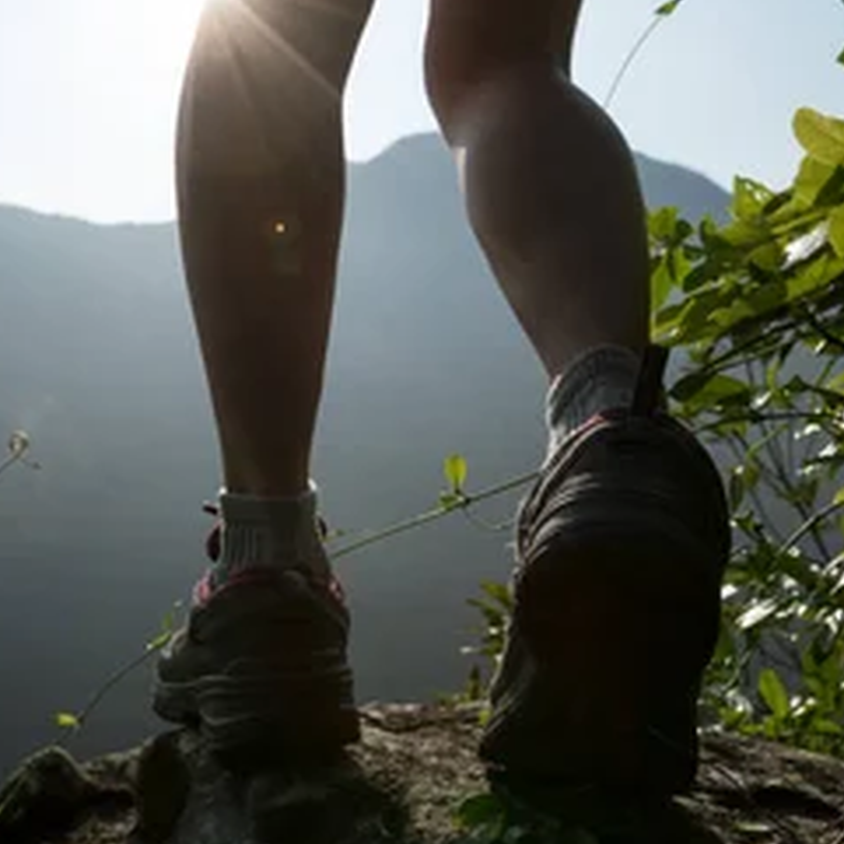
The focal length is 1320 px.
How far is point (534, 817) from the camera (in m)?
0.687
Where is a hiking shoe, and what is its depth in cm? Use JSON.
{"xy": [614, 607], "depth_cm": 65.8}
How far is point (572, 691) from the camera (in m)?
0.671
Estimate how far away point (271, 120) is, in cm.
81.5
